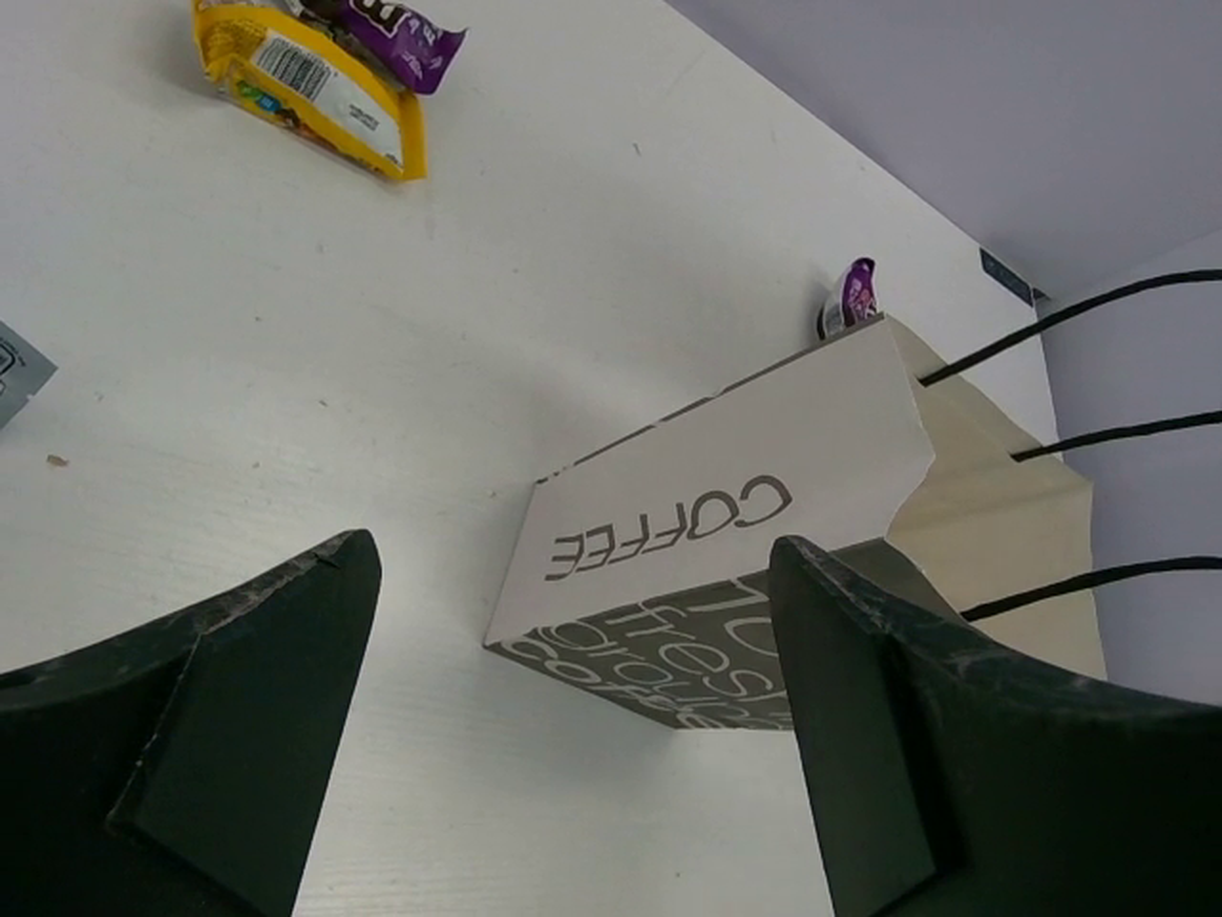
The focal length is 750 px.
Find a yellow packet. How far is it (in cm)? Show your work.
Location: (270, 62)
Edges: (288, 129), (332, 42)
Size in pixels = √((332 − 288)² + (129 − 42)²) = 97 px
Actual size ≈ 4.7 cm
Depth = focal length × actual size / size in pixels = 750 × 4.7 / 97 = 36.3 cm
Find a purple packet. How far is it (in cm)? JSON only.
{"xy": [850, 304], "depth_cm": 57.7}
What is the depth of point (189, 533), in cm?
30.3
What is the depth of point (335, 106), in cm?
36.6
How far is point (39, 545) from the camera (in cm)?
27.3
